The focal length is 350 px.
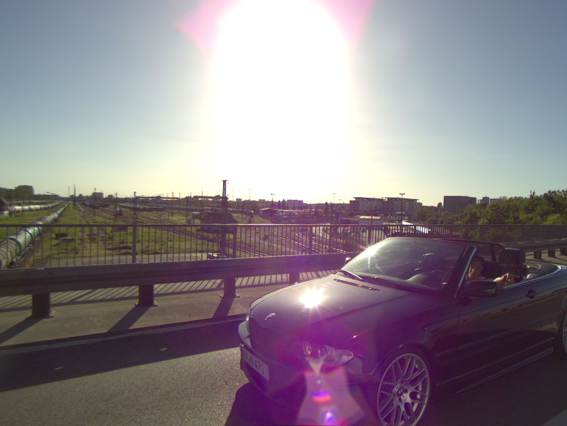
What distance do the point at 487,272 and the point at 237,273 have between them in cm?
375

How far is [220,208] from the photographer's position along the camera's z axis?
66.3 m

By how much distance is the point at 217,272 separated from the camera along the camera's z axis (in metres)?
5.73

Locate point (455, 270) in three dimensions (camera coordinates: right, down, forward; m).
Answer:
(2.46, 0.79, 4.88)

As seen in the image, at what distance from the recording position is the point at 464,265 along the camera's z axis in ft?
15.5

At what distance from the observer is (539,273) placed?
3385 millimetres

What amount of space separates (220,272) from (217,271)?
0.05 meters

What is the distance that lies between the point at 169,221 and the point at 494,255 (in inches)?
264

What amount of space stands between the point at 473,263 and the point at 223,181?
6371cm

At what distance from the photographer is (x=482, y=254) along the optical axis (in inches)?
184

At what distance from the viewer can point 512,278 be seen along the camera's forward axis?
3837 mm

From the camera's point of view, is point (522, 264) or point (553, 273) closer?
point (553, 273)

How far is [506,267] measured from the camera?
3.38m

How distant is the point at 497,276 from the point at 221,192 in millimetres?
64669

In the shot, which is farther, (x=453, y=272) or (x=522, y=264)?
(x=453, y=272)

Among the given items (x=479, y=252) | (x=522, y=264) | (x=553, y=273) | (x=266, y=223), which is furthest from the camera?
(x=266, y=223)

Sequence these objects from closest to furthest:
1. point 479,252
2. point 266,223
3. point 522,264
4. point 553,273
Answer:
point 553,273 < point 522,264 < point 479,252 < point 266,223

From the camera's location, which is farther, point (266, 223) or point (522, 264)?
point (266, 223)

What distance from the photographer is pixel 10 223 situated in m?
6.90

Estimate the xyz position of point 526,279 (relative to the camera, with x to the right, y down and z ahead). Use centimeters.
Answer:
(225, 59, 313)

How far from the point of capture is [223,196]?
66533 mm

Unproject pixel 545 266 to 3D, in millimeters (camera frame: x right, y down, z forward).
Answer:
(3170, 623, 4075)

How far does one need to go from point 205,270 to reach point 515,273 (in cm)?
433
